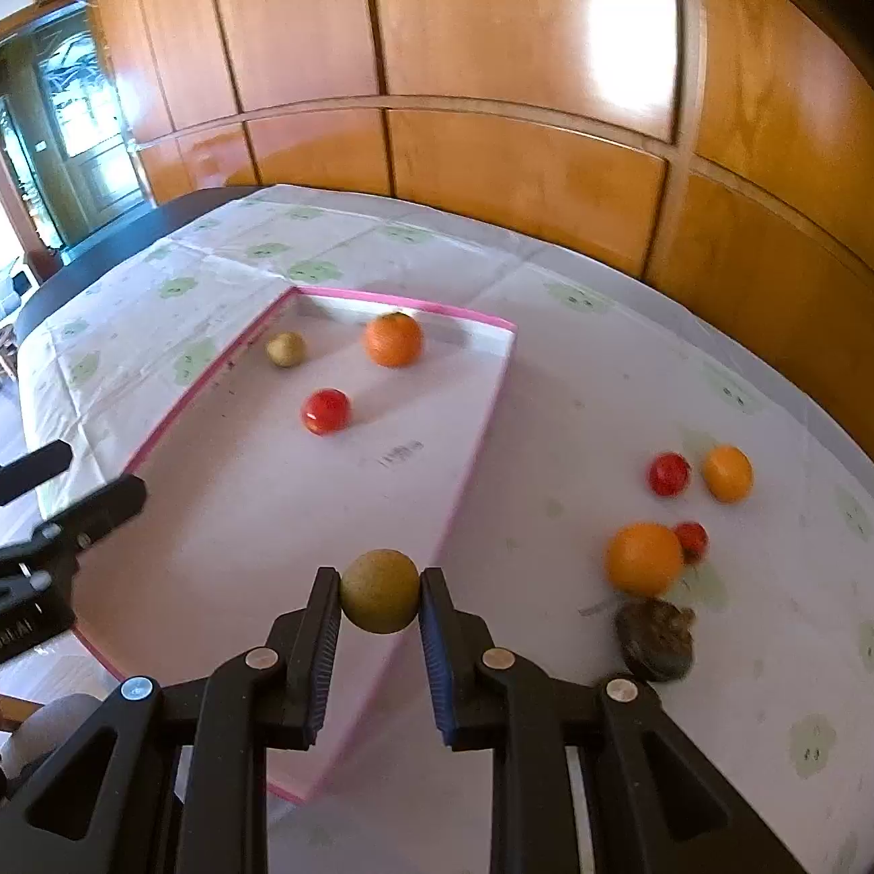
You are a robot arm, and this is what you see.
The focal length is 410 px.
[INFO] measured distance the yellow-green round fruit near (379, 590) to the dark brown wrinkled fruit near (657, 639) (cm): 13.7
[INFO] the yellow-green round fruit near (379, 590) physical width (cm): 2.3
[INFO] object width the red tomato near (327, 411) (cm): 3.1
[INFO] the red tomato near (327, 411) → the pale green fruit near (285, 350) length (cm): 7.2
